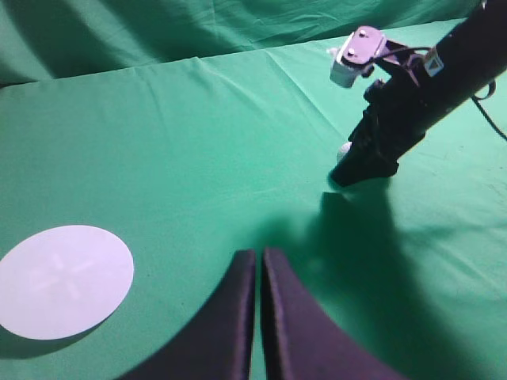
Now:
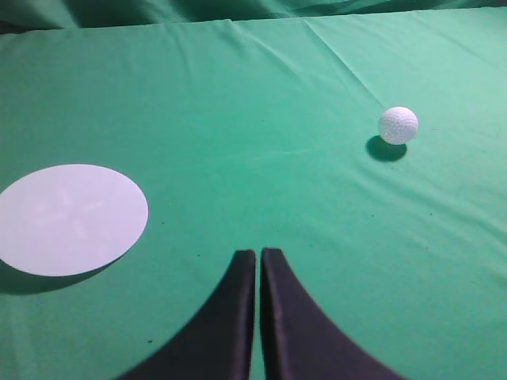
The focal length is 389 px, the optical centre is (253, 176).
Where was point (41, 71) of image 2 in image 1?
[21, 130]
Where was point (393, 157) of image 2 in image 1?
[353, 188]
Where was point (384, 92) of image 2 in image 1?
[343, 121]
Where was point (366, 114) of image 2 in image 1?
[328, 146]
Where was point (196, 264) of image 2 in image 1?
[181, 312]
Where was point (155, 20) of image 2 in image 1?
[126, 65]
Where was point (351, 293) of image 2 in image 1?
hidden
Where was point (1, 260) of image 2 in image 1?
[5, 328]
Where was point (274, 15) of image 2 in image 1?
[239, 48]
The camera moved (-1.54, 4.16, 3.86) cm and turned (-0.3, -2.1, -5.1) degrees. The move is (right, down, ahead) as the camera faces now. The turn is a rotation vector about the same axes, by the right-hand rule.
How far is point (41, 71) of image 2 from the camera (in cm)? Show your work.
Same point in image 1: (21, 130)
Lens distortion: small
Without the rotation = (21, 130) rotated by (0.3, 2.1, 5.1) degrees = (45, 109)
Disparity in y = 109 − 71 = 38 px
Pixels from centre = 109 − 176 = -67 px
Depth = (focal length × move down − pixels from centre × move ahead) / disparity = (389 × 4.16 − (-67) × 3.86) / 38 = (1618.24 − (-258.62)) / 38 = 1876.86 / 38 = 49.4 cm
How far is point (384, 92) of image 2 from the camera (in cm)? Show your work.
Same point in image 1: (343, 121)
Lens distortion: small
Without the rotation = (343, 121) rotated by (0.3, 2.1, 5.1) degrees = (363, 127)
Disparity in y = 127 − 92 = 35 px
Pixels from centre = 127 − 176 = -49 px
Depth = (focal length × move down − pixels from centre × move ahead) / disparity = (389 × 4.16 − (-49) × 3.86) / 35 = (1618.24 − (-189.14)) / 35 = 1807.38 / 35 = 51.6 cm
